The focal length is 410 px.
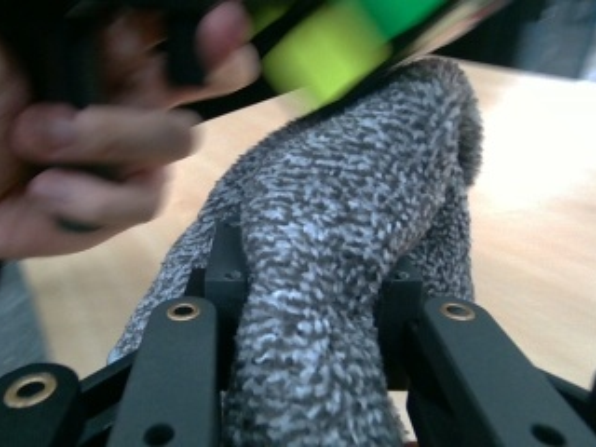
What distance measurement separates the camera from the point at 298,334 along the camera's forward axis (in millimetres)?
67

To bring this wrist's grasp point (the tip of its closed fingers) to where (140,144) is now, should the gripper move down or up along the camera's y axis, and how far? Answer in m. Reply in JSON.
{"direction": "up", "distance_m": 0.035}

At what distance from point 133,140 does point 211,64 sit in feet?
0.13

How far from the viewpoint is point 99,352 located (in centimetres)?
21.8

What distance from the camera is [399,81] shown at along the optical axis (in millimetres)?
98

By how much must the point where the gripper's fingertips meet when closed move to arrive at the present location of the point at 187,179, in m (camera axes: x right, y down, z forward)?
(-0.103, -0.048, 0.260)

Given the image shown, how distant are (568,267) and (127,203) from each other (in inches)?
9.89

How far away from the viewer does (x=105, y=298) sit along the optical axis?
0.25 meters

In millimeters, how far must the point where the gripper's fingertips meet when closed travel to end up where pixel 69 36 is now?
99

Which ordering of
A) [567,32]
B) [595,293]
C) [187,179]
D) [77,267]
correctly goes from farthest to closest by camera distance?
1. [567,32]
2. [187,179]
3. [77,267]
4. [595,293]

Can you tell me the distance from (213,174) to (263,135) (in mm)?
92

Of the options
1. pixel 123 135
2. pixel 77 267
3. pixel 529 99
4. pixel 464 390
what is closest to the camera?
pixel 464 390

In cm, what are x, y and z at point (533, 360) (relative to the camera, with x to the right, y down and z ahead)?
(11.3, 6.6, 20.5)

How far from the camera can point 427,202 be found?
9.4 centimetres

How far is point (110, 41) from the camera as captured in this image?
137 millimetres

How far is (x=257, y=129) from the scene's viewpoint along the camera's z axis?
0.46 metres

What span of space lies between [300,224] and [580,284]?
0.760 feet

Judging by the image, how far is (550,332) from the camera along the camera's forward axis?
0.715ft

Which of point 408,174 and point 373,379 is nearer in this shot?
point 373,379

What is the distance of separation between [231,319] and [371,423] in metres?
0.03

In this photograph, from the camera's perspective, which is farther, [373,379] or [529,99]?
[529,99]

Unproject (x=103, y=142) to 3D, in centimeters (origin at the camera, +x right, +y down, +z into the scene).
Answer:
(-6.6, -2.7, 13.1)

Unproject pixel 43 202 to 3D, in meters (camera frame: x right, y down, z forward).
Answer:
(-0.092, -0.008, 0.138)

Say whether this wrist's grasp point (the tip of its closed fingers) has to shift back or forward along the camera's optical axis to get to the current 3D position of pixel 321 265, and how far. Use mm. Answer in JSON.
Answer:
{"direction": "back", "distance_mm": 38}

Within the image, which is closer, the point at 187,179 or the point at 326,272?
the point at 326,272

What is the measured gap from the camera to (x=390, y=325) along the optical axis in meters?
0.08

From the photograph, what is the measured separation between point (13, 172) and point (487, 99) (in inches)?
18.65
